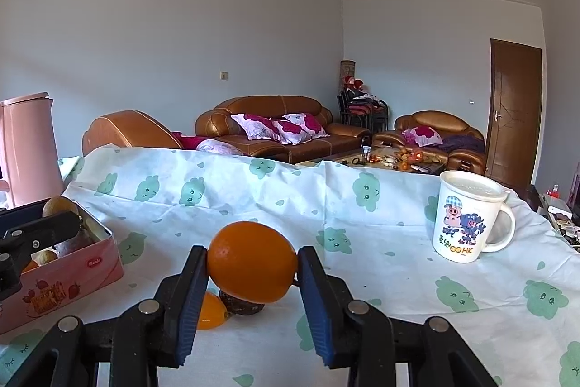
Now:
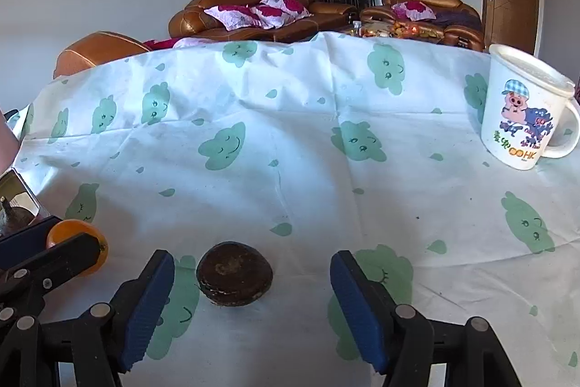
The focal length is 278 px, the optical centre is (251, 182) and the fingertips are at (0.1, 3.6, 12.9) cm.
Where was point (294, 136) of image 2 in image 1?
[291, 232]
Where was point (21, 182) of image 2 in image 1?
[88, 213]
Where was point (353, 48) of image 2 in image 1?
[344, 175]
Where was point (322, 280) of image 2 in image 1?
[295, 311]
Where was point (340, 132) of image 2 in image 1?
[323, 234]
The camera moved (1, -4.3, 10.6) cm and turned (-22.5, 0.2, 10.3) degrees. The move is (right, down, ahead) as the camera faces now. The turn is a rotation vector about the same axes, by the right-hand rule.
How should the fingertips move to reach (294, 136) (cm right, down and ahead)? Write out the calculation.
Match in image 1: (291, 232)
Lens distortion: too large to triangulate
Depth by eye ≈ 23.7 cm
Right of the camera = (x - centre x) * depth / focal length = (294 - 251) * 23.7 / 278 = 3.7 cm
Down from the camera = (y - centre y) * depth / focal length = (136 - 182) * 23.7 / 278 = -3.9 cm
Offset = (right, down, depth) - fingertips = (3.7, -3.9, 23.7) - (0.1, 3.6, 12.9) = (3.6, -7.5, 10.8) cm
Between the fingers? no
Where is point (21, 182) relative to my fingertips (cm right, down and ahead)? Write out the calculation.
Match in image 1: (88, 213)
Lens distortion: too large to triangulate
Depth by eye ≈ 19.4 cm
Right of the camera ≈ -21.4 cm
Down from the camera ≈ 0.1 cm
Offset = (right, down, depth) - fingertips = (-21.4, 0.1, 19.4) - (0.1, 3.6, 12.9) = (-21.5, -3.5, 6.5) cm
Between the fingers? no
